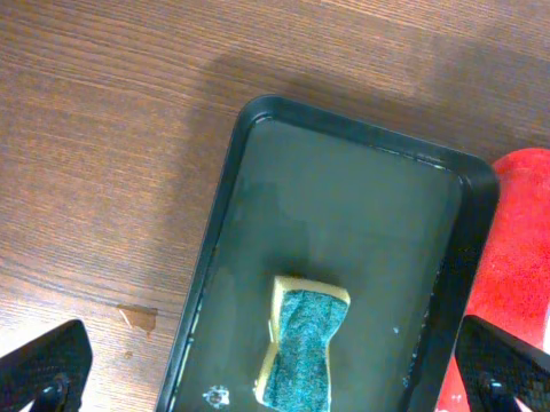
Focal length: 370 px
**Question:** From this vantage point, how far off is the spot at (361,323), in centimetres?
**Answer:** About 29.4 cm.

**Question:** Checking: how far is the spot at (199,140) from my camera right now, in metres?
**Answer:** About 0.290 m.

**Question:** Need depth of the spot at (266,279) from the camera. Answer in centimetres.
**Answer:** About 29.0 cm.

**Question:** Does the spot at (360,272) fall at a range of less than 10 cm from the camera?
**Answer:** No.

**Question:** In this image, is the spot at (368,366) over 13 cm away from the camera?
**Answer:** Yes.

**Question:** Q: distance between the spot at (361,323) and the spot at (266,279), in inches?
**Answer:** About 3.3 in.

